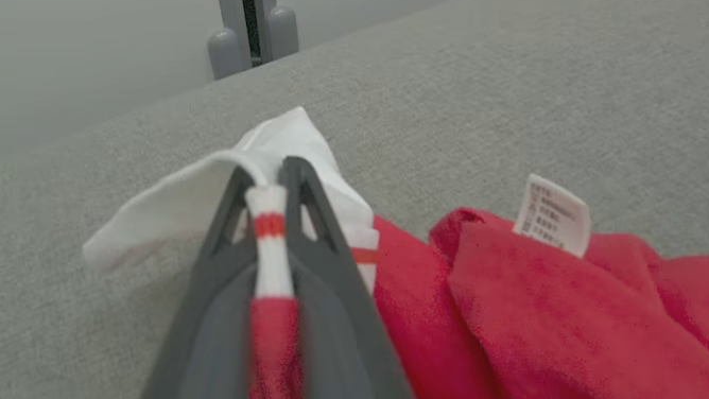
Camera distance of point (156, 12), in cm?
about 52.1 centimetres
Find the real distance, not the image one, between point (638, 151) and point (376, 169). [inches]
about 4.7 inches
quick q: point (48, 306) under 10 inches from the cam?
yes
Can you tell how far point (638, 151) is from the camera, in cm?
about 25.6 centimetres
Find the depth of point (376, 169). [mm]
about 252 millimetres
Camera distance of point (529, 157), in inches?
about 10.0 inches
